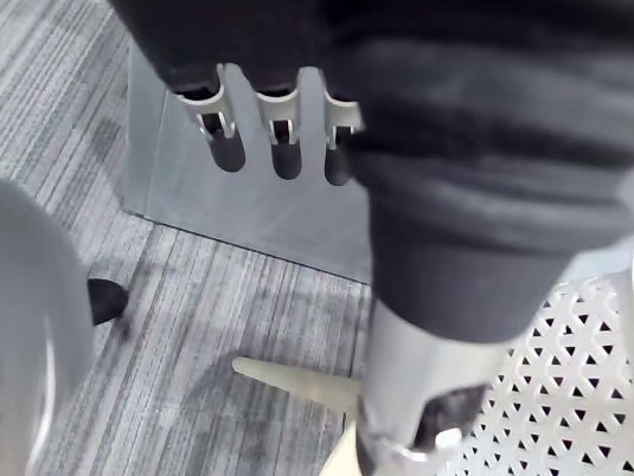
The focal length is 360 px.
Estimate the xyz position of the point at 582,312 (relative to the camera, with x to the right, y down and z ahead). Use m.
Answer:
(0.141, 0.039, 0.185)

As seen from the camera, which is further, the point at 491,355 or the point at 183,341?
the point at 183,341

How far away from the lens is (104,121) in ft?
1.943

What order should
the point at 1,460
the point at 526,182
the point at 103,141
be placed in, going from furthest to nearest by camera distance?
the point at 103,141
the point at 1,460
the point at 526,182

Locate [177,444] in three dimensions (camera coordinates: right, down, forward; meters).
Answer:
(-0.201, 0.298, 0.527)

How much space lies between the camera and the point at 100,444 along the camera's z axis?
0.494 meters

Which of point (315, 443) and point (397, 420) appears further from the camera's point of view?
point (315, 443)

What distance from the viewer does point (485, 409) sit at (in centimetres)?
21.4

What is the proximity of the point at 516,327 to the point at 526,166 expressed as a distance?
47mm

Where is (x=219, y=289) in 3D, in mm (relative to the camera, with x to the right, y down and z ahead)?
(-161, 86, 602)

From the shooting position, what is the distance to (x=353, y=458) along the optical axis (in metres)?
0.250

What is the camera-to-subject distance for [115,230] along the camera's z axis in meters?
0.560

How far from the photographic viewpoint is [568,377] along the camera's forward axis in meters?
0.180

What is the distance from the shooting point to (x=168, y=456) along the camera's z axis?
1.706 feet

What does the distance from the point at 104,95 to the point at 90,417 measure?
490mm

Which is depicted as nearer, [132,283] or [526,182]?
[526,182]

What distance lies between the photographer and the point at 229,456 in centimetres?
54.9

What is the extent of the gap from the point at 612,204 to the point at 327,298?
64.0 cm

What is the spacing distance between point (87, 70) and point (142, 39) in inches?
25.85

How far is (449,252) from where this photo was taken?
6.0 centimetres

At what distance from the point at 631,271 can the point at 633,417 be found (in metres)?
0.068

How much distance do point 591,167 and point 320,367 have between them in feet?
2.105

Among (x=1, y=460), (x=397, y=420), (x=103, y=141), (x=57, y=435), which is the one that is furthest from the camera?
(x=103, y=141)
